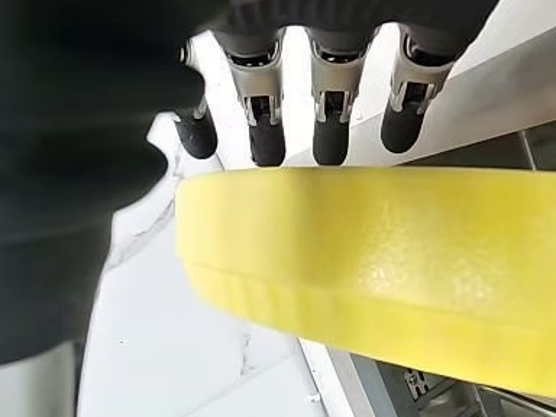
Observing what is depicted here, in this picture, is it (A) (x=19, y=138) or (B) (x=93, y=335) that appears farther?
(B) (x=93, y=335)

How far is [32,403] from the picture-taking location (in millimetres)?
62

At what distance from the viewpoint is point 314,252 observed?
0.099 m

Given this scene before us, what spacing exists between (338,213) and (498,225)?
31 millimetres

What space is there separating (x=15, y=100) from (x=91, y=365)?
0.386 metres

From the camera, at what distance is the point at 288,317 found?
104 millimetres

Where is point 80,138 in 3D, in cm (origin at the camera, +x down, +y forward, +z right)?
(-0.8, 5.3, -2.3)

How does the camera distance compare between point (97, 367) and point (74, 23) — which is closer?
point (74, 23)

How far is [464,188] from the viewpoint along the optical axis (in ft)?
0.280

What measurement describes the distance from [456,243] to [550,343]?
0.023m

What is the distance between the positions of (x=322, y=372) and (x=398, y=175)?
0.403m

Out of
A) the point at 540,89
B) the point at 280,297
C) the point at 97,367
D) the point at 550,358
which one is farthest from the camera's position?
the point at 97,367

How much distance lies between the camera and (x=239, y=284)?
0.110 meters

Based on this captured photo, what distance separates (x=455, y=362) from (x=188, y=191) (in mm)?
78

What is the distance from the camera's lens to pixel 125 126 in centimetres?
5.8

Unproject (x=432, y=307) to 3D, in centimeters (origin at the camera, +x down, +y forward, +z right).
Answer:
(1.9, 8.4, 2.9)

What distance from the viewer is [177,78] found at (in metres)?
0.062

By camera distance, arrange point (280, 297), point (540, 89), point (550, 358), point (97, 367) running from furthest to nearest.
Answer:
1. point (97, 367)
2. point (540, 89)
3. point (280, 297)
4. point (550, 358)

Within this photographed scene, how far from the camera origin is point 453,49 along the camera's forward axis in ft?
0.357

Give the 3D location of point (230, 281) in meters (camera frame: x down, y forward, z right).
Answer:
(0.018, 0.112, -0.012)

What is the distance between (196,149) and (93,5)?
0.126 metres

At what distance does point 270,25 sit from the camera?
8.4 centimetres

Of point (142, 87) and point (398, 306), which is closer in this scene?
point (142, 87)
